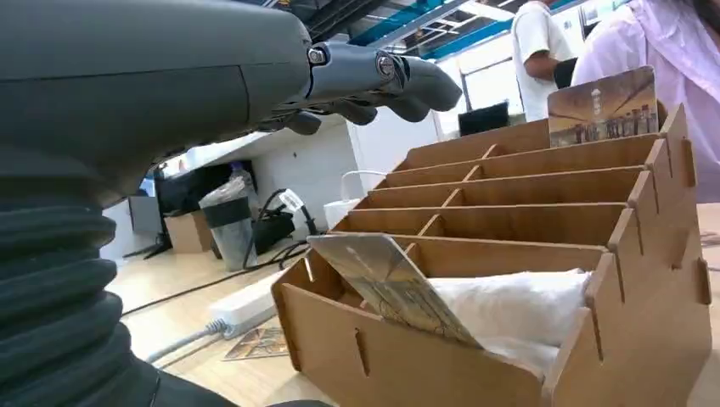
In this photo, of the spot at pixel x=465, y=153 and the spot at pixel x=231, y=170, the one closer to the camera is the spot at pixel x=465, y=153.
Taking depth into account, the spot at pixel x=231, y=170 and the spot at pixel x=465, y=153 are thirty-three inches apart.
